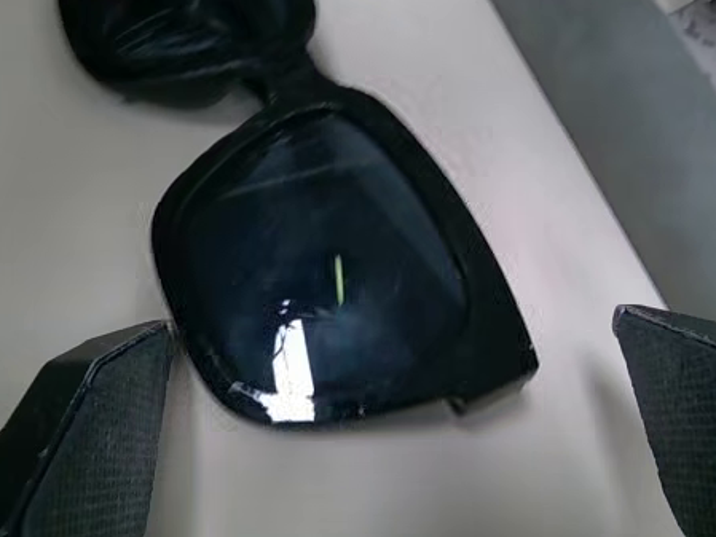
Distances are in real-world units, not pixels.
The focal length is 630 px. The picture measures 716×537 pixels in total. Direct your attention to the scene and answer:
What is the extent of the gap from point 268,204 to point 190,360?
3.2cm

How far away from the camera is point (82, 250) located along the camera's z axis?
106 millimetres

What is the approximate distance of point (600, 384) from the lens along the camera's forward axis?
0.123 metres

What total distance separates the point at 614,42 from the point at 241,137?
0.106 meters

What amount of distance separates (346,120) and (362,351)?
0.157 feet

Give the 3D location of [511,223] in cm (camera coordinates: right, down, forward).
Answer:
(3.4, -1.0, 14.3)

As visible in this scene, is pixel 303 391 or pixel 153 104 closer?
pixel 303 391

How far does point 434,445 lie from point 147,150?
0.077 m

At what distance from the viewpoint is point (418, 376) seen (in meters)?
0.103

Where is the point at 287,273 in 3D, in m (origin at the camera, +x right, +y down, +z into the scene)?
(-0.012, 0.001, 0.110)

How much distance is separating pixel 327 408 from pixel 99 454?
0.132 ft

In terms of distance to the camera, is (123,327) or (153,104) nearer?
(123,327)

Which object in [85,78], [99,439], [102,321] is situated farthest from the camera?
[85,78]

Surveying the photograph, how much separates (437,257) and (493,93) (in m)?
0.075

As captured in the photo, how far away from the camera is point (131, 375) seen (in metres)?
0.079

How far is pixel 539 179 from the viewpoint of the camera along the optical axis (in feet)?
0.511

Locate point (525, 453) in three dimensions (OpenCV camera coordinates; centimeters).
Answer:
(2.9, 3.2, 10.9)

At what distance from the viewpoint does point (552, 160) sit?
0.531 feet

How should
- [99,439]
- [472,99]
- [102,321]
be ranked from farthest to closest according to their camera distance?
[472,99] > [102,321] > [99,439]

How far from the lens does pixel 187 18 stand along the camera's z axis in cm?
13.5

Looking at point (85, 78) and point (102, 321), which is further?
point (85, 78)

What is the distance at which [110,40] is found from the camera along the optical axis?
0.432 ft

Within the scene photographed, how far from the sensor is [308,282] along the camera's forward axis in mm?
109
